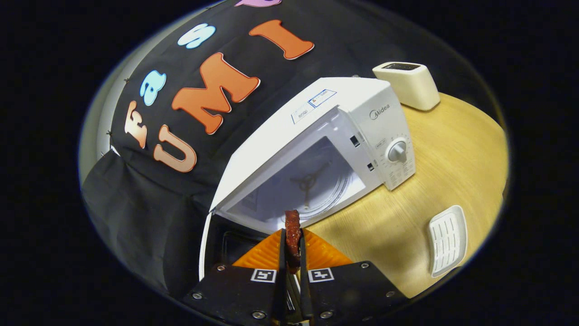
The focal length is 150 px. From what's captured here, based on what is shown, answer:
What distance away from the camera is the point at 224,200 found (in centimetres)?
25.0

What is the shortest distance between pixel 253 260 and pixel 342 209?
0.308 metres

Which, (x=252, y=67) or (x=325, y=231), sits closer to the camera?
(x=325, y=231)

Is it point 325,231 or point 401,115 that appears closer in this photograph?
point 401,115

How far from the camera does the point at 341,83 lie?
216 millimetres

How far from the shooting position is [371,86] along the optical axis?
0.138 metres

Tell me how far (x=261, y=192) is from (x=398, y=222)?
15.05 inches

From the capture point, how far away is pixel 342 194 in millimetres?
317

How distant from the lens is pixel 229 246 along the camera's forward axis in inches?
8.98

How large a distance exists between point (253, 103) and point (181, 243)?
94.5cm

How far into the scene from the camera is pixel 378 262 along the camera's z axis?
7.29 inches

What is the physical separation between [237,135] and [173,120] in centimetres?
36.8

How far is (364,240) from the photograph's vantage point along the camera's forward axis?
0.245 m

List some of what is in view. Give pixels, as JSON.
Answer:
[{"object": "white tray", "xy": [447, 240]}]

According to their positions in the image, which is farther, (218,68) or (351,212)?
(218,68)

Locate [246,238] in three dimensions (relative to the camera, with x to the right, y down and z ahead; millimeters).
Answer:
(-102, 189, 288)

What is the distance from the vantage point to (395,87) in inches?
12.09

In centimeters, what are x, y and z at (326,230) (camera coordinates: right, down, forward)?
(9.1, 18.3, 32.8)
